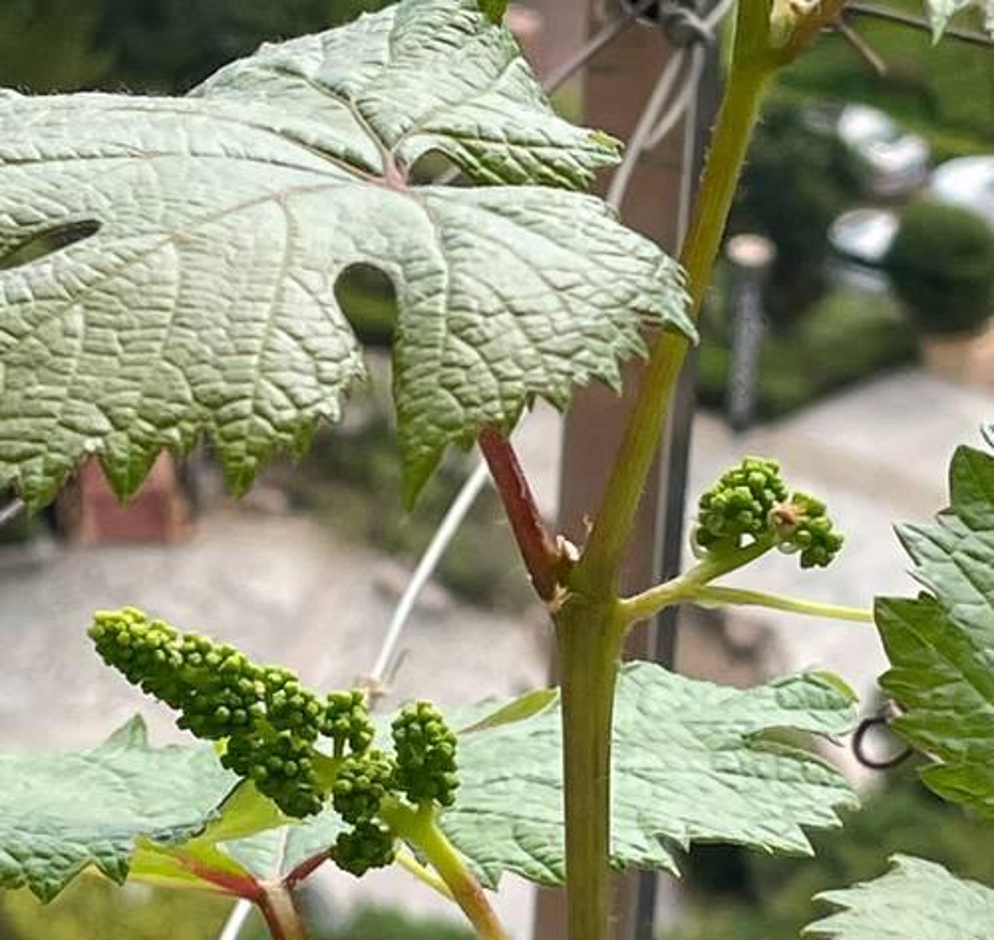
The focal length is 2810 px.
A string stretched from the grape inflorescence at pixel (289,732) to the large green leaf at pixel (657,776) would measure five inches.
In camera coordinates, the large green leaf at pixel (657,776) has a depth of twenty-four inches.
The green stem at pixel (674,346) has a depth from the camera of twenty inches.
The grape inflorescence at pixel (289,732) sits twenty-one inches from the camera.
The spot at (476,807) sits twenty-four inches from the camera.
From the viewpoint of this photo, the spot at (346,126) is twenty-one inches away.
